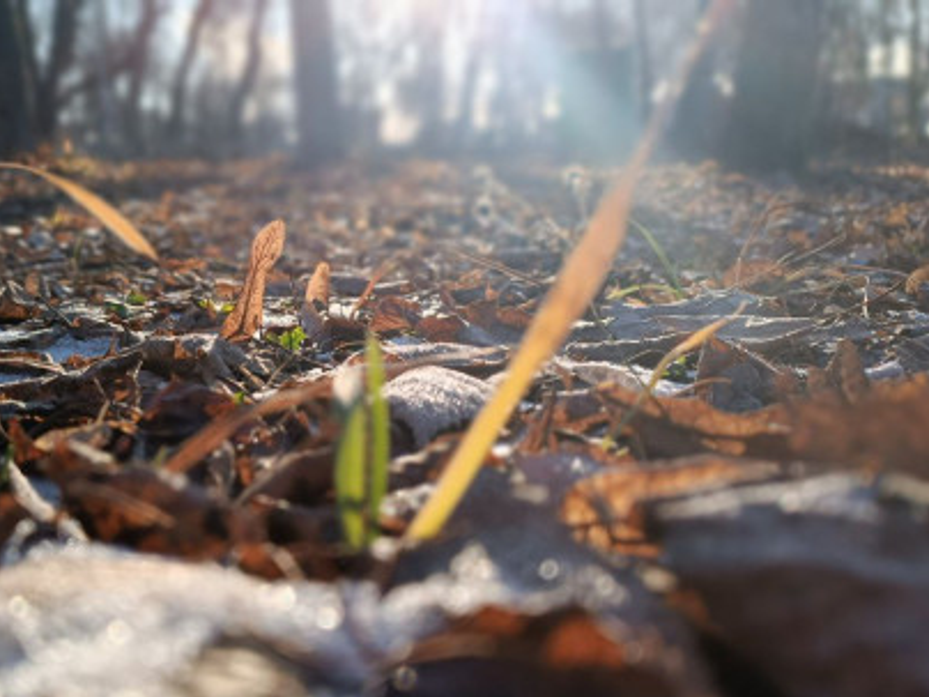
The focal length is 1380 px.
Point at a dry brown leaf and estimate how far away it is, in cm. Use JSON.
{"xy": [642, 486], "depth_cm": 31.4}
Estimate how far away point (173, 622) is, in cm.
27.7
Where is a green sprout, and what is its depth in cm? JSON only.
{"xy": [362, 449], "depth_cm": 32.2}
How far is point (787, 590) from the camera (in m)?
0.268
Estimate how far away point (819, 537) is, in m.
0.270
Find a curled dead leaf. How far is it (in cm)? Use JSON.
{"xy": [256, 284], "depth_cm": 54.9}
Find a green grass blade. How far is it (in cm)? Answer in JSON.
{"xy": [378, 433], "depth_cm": 33.0}
